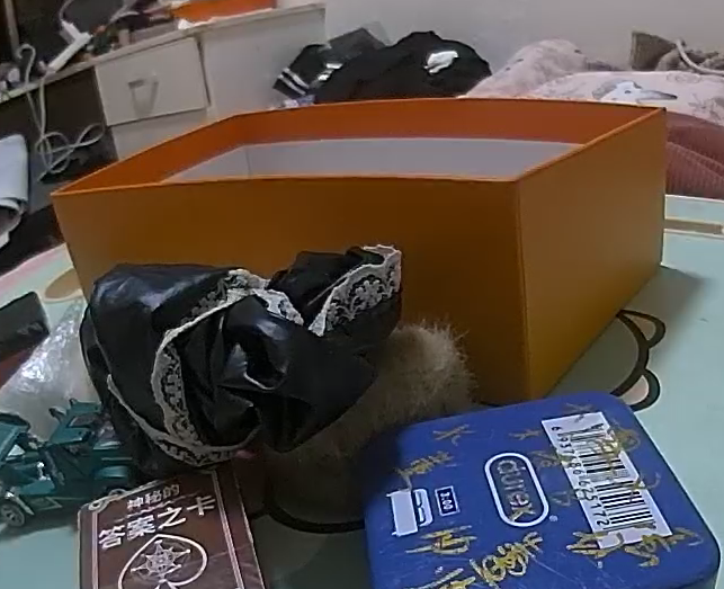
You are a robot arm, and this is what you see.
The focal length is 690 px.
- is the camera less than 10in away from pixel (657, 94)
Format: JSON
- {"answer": false}
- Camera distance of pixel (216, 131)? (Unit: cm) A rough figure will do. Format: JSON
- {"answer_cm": 38}
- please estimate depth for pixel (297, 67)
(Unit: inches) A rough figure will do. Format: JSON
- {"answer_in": 63}
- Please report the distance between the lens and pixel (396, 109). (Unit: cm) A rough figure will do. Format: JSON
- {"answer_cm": 32}
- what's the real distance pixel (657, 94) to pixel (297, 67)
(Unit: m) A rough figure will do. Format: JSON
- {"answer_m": 1.15}
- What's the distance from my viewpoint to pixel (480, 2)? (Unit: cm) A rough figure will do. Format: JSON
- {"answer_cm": 145}
